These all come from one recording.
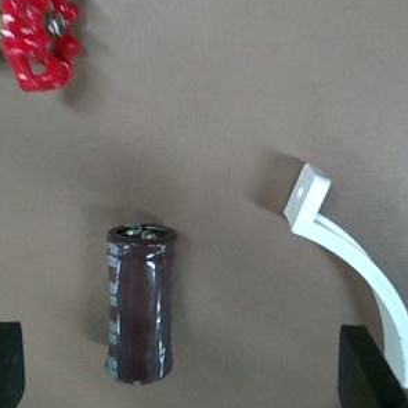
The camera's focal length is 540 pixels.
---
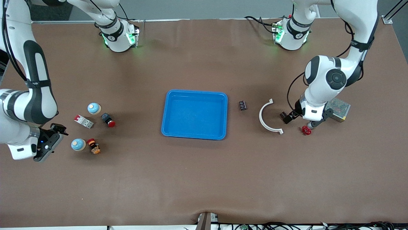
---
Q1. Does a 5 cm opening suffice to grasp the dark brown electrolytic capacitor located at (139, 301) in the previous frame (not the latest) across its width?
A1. yes

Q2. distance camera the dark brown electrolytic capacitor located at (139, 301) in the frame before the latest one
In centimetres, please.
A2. 21.9 cm

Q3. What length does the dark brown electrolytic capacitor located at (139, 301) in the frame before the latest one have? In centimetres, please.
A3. 6.7 cm

